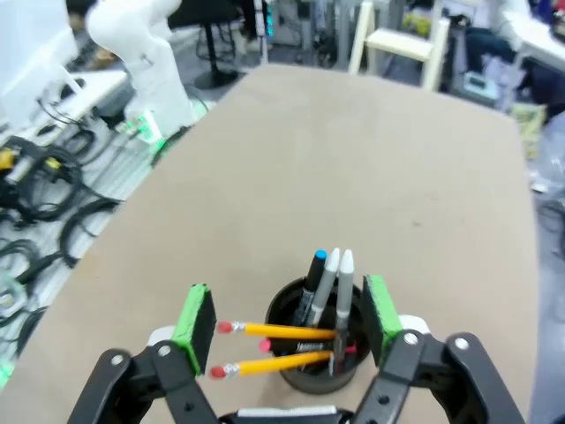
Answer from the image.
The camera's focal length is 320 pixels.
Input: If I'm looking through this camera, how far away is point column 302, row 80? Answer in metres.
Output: ~0.628 metres
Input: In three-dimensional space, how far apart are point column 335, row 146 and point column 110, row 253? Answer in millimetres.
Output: ~367 millimetres
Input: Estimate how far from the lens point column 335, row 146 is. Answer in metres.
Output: ~0.487 metres
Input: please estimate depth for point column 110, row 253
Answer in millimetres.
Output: ~393 millimetres
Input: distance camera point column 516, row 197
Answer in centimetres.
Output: ~40.0 centimetres
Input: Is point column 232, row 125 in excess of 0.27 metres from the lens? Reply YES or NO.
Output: YES
